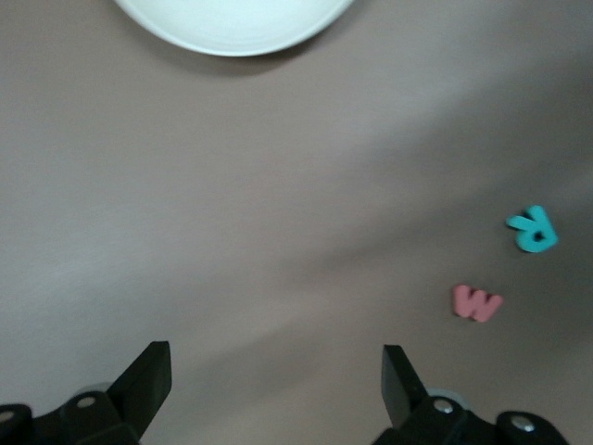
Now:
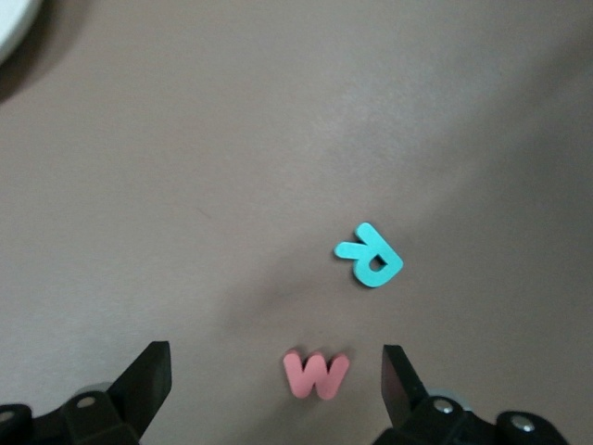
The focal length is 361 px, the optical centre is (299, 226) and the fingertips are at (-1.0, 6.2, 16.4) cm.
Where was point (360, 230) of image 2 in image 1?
[532, 210]
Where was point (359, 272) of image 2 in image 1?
[522, 239]
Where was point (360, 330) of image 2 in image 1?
[513, 280]
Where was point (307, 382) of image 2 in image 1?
[469, 307]
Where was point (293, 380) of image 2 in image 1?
[460, 304]
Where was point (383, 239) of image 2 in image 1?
[548, 220]
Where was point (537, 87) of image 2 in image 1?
out of view
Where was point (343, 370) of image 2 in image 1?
[496, 305]
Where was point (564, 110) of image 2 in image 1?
out of view
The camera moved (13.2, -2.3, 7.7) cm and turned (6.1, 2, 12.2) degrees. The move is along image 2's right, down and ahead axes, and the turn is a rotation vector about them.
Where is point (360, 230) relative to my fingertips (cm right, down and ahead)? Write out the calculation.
In image 1: (532, 210)
Lens distortion: small
With the camera's turn undone = (532, 210) rotated by (-6.1, -2, -12.2) degrees = (509, 202)
Parallax in x = 509 - 360 = 149 px
Pixels from centre = 509 - 299 = 210 px
Depth = (focal length * move right - pixels from centre * move ahead) / parallax = (361 * 13.2 - 210 * 7.7) / 149 = (4765.2 - 1617) / 149 = 3148.2 / 149 = 21.1 cm
Right of the camera = (x - centre x) * depth / focal length = (360 - 299) * 21.1 / 361 = 3.6 cm
Down from the camera = (y - centre y) * depth / focal length = (230 - 226) * 21.1 / 361 = 0.2 cm
From the fingertips = (right, down, depth) - fingertips = (3.6, 0.2, 21.1) - (-1.0, 6.2, 16.4) = (4.6, -6.0, 4.7) cm
Is that point where the fingertips would close? no
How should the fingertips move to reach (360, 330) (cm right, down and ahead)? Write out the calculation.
In image 1: (513, 280)
Lens distortion: small
With the camera's turn undone = (513, 280) rotated by (-6.1, -2, -12.2) degrees = (510, 273)
Parallax in x = 510 - 360 = 150 px
Pixels from centre = 510 - 299 = 211 px
Depth = (focal length * move right - pixels from centre * move ahead) / parallax = (361 * 13.2 - 211 * 7.7) / 150 = (4765.2 - 1624.7) / 150 = 3140.5 / 150 = 20.9 cm
Right of the camera = (x - centre x) * depth / focal length = (360 - 299) * 20.9 / 361 = 3.5 cm
Down from the camera = (y - centre y) * depth / focal length = (330 - 226) * 20.9 / 361 = 6.0 cm
From the fingertips = (right, down, depth) - fingertips = (3.5, 6.0, 20.9) - (-1.0, 6.2, 16.4) = (4.5, -0.2, 4.5) cm
Is that point where the fingertips would close? no
